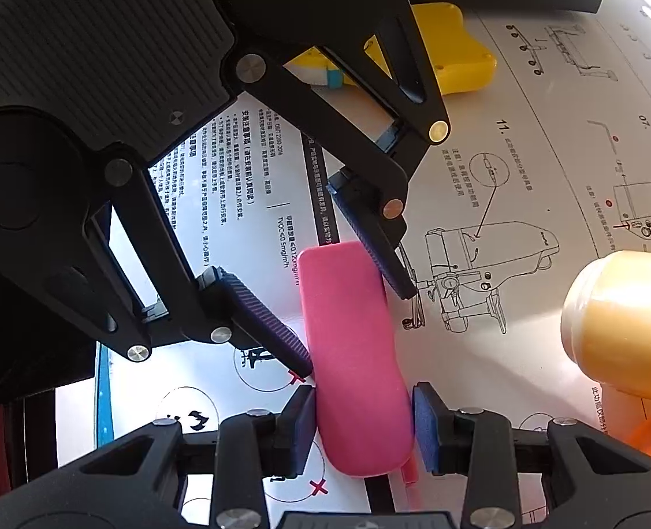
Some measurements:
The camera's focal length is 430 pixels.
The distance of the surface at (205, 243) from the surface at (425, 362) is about 11.5 centimetres.
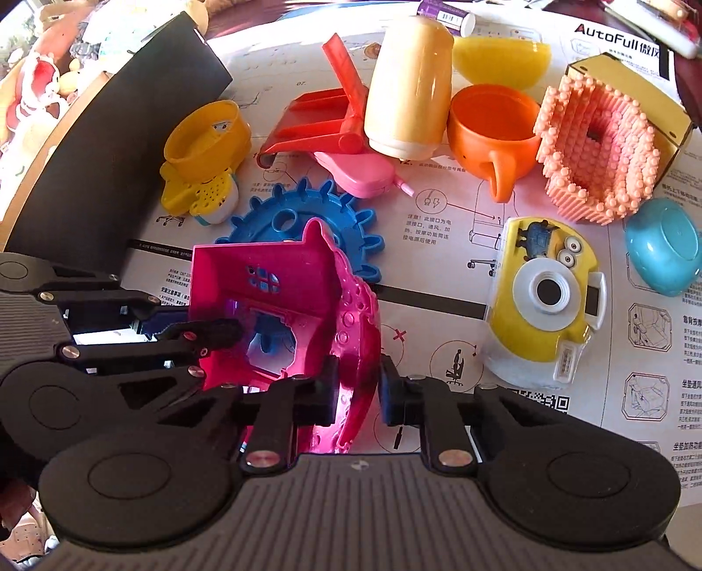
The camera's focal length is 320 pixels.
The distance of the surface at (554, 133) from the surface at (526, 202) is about 6.3 centimetres.
